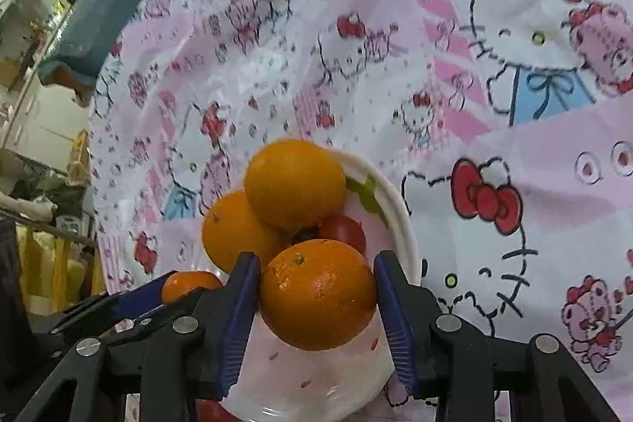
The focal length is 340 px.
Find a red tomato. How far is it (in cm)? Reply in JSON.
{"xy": [337, 227], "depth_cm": 20.4}
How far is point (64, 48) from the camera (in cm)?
38.3
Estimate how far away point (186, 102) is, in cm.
37.8
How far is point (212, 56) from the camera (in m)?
0.368
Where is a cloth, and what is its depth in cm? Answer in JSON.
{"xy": [521, 9], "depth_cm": 17.0}
